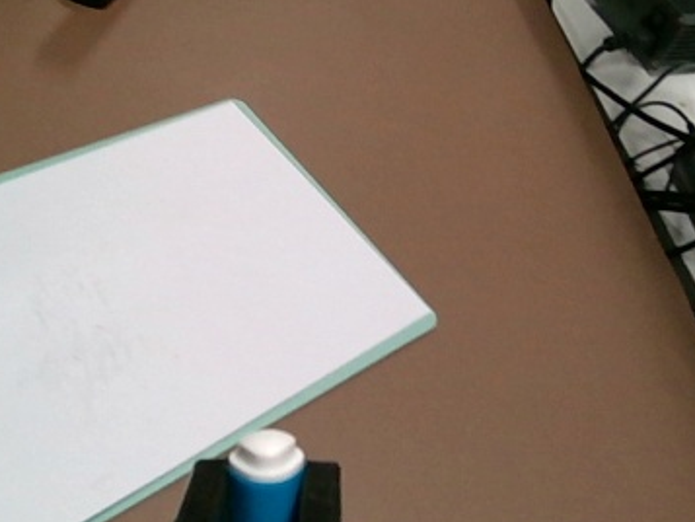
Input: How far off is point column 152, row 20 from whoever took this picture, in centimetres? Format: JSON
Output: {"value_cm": 57.4}
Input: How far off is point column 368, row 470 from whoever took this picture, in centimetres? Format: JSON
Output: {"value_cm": 37.9}
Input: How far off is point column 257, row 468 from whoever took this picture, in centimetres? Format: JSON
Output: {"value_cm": 14.6}
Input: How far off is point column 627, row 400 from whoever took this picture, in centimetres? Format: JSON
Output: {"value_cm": 44.0}
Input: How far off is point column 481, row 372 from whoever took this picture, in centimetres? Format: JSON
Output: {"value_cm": 43.0}
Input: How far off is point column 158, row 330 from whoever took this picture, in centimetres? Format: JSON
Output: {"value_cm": 40.1}
